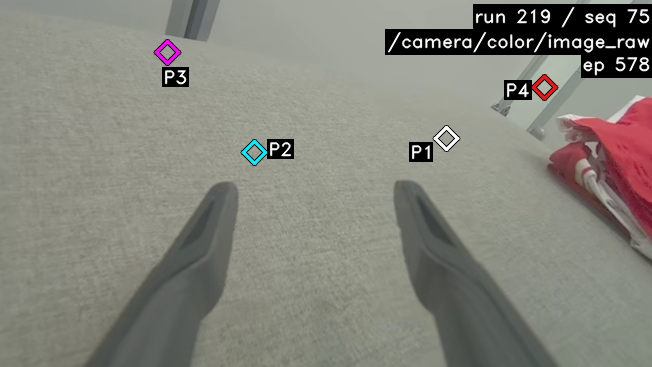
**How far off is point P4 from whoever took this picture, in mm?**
1044

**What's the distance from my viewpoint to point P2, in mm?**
184

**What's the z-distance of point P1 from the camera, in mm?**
323

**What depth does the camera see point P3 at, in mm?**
242

